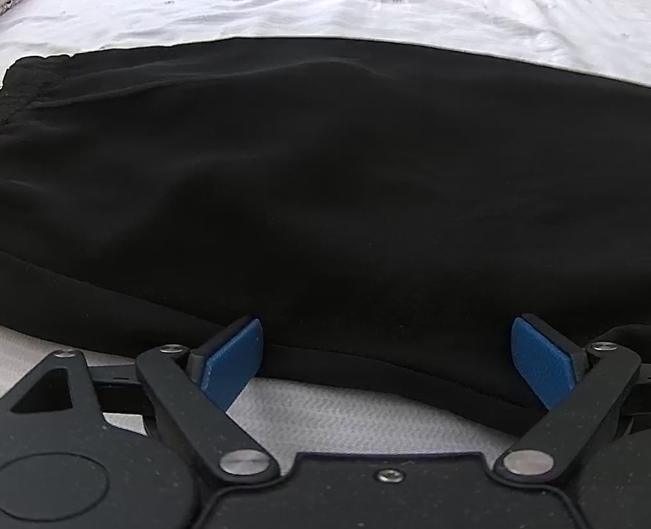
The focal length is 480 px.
- What's the 3D distance the point at (x=590, y=376) to the point at (x=148, y=52)? [cm] Tell me briefly.
- It comes to 33.1 centimeters.
- Camera distance of the point at (x=307, y=199)? [cm] Tell me briefly.
- Maybe 19.5 centimeters.
- Camera distance of the point at (x=590, y=376)? [cm] Tell me briefly.
- 8.1 centimeters or so.
- How far from the camera would you say the point at (x=633, y=72) is? [cm] Tell me briefly.
- Its depth is about 33.2 centimeters.
